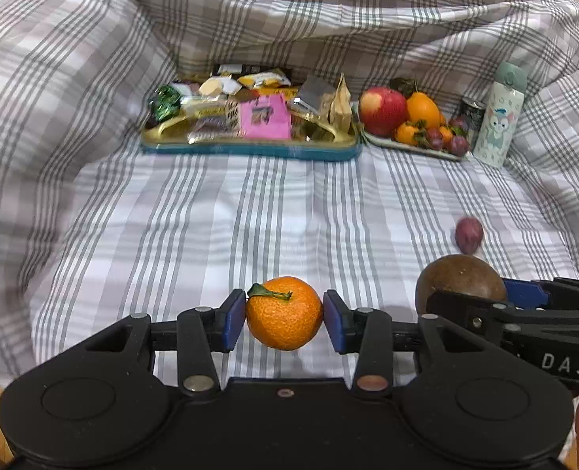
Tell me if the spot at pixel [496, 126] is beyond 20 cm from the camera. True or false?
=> True
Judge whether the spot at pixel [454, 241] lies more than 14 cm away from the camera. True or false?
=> True
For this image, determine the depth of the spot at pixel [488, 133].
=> 41.2 cm.
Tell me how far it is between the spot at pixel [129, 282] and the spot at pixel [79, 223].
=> Straight line: 11.7 cm.
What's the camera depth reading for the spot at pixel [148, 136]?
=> The depth is 34.7 cm.
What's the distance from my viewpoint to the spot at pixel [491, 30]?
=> About 31.7 cm from the camera.
